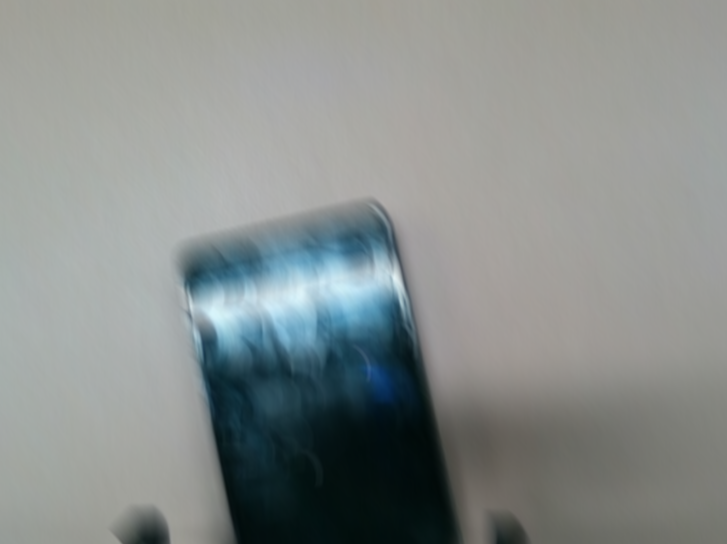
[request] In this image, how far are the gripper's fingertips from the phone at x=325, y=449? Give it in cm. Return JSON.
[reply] {"estimate_cm": 2.7}
